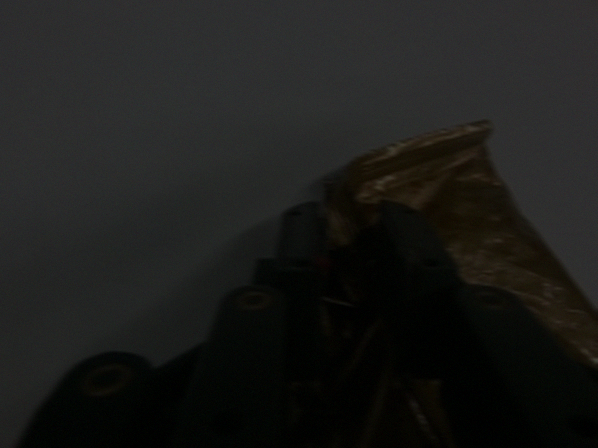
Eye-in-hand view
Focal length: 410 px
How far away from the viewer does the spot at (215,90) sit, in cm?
13.5

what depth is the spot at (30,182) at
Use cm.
11.5

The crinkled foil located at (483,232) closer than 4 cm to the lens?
No

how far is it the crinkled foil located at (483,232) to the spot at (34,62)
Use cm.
14.4

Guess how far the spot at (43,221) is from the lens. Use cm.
11.1

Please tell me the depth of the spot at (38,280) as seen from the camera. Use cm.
10.4

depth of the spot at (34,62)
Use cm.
13.1

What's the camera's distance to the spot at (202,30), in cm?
14.5

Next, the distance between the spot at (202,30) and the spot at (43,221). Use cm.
8.4

